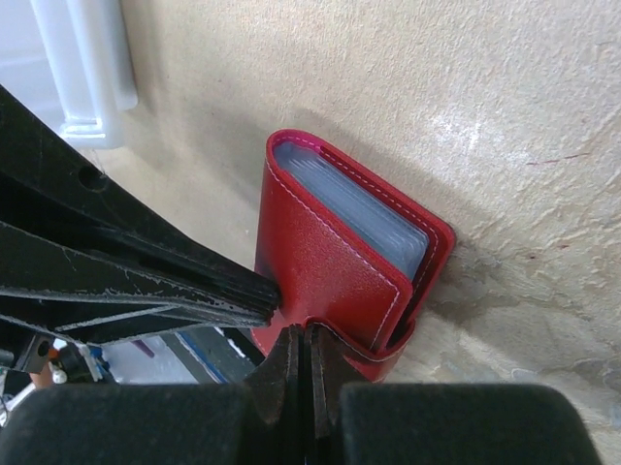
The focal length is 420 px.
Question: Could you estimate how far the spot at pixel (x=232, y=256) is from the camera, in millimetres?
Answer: 253

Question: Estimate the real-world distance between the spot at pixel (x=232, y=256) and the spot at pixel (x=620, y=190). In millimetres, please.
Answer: 200

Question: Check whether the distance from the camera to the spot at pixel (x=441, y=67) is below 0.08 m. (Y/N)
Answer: N

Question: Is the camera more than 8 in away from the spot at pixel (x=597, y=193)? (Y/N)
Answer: N

